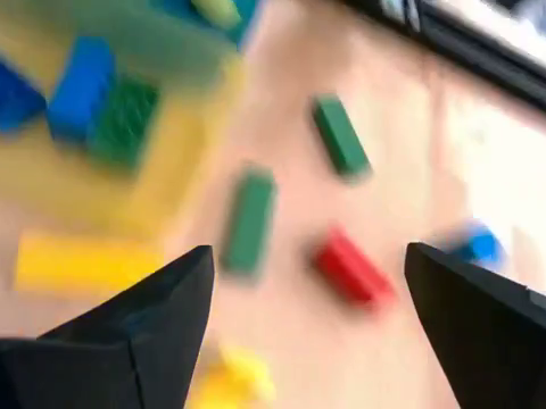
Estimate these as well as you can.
sensor-to-green bar at pixel (248, 222) distance ... 249 mm
sideways offset of the long yellow block at pixel (80, 264) from fingertips ... 116 mm to the left
sideways offset of the red block at pixel (352, 270) from fingertips ... 42 mm to the right
Aim at the red block at pixel (352, 270) image vertical direction ... Down
the green bar at pixel (248, 222) left-right relation to gripper ... Left
